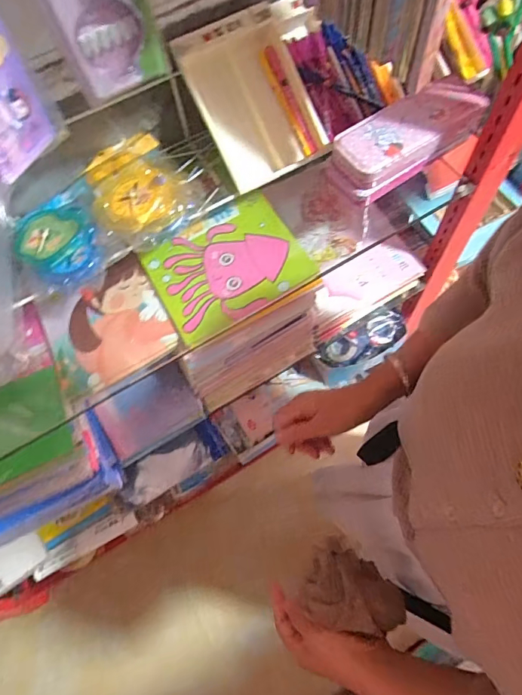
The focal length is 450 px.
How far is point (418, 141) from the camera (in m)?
0.570
